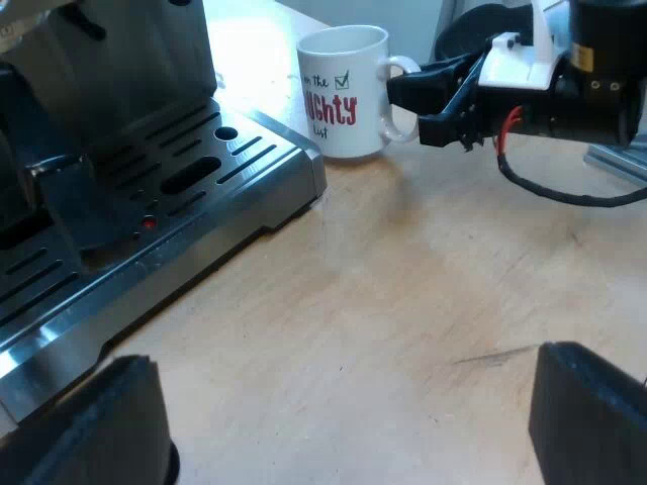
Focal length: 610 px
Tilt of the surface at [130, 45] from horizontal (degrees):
90
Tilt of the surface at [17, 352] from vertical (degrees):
75
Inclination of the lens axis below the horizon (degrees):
45
